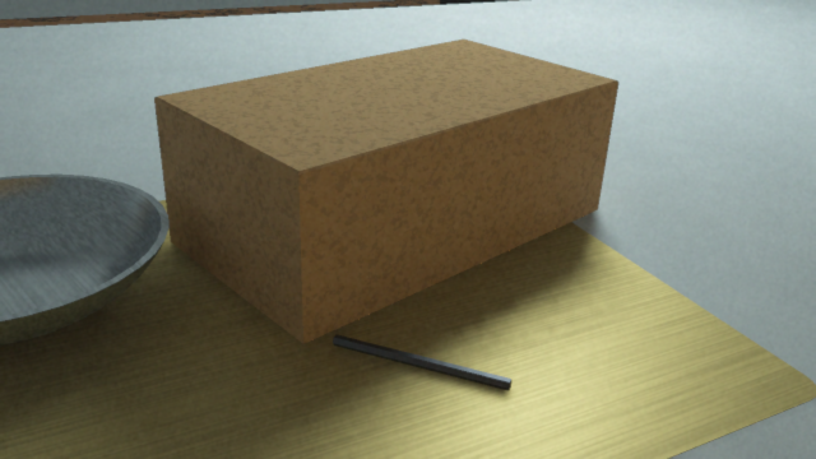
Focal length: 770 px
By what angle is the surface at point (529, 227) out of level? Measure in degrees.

90 deg

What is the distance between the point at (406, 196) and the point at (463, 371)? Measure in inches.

2.7 inches

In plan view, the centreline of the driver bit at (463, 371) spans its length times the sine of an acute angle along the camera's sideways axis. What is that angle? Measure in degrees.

71 deg

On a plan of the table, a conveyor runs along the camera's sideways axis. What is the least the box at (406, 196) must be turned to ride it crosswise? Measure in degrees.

46 deg

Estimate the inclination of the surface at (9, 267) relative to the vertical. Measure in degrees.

90 deg

